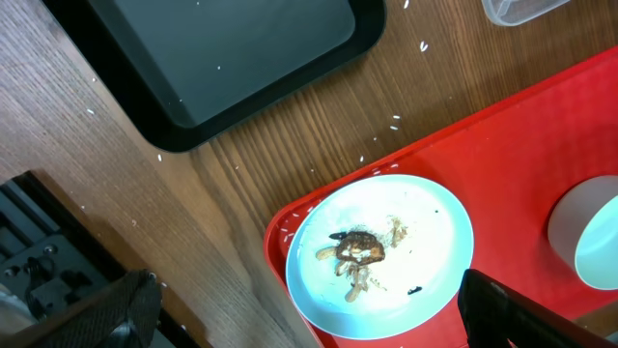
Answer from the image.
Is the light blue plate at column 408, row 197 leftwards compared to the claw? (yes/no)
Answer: No
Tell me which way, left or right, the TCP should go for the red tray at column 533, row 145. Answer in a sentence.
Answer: To reach the red tray at column 533, row 145, the hand has to go right.
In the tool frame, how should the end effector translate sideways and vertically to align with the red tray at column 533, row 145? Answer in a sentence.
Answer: The in-plane displacement from the gripper axis to the red tray at column 533, row 145 amounts to 21.7 centimeters right and 3.5 centimeters down.
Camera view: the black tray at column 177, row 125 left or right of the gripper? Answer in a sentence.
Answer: Relative to my fingers, the black tray at column 177, row 125 is on my left.
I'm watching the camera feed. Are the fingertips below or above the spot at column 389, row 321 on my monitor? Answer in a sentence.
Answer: In the image, the fingertips are above the spot at column 389, row 321.
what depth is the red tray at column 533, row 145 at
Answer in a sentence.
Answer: The photo places the red tray at column 533, row 145 at a depth of 30.1 centimeters.
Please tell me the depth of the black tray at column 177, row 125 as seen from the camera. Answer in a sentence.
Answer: The black tray at column 177, row 125 has a depth from the camera of 25.2 centimeters.
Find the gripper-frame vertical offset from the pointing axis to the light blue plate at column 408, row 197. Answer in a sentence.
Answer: The gripper's vertical error to the light blue plate at column 408, row 197, expressed in its own frame, is 7.6 centimeters down.
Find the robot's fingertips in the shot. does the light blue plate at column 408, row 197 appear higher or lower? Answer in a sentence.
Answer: The light blue plate at column 408, row 197 is higher in the shot.
